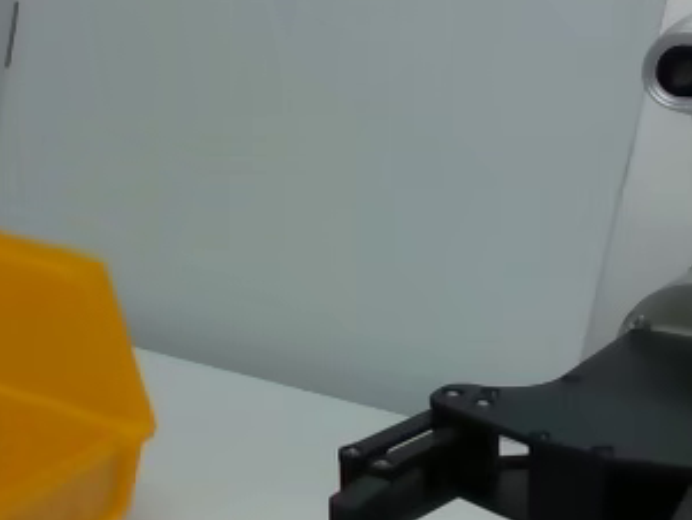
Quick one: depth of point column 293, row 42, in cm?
88.8 centimetres.

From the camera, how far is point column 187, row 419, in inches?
30.4 inches.

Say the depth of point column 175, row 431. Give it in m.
0.750 metres.

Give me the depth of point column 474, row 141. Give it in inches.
34.5 inches.

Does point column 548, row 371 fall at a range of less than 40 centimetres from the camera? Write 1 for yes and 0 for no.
0

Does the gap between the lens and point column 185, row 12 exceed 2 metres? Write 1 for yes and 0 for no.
0

